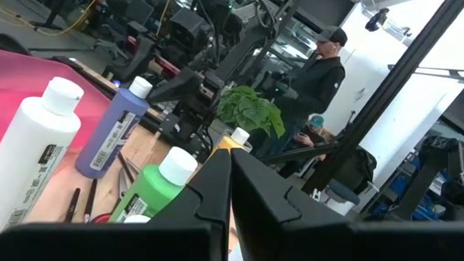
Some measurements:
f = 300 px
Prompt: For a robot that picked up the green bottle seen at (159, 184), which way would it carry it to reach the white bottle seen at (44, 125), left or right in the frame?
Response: Left

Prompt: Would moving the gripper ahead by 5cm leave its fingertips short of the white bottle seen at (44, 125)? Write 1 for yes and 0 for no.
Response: 1

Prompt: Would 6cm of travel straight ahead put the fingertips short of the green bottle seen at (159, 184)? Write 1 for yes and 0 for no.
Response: 1

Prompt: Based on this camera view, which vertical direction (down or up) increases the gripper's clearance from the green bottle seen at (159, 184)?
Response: Up

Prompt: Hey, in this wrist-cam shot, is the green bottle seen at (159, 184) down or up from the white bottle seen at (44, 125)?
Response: Down

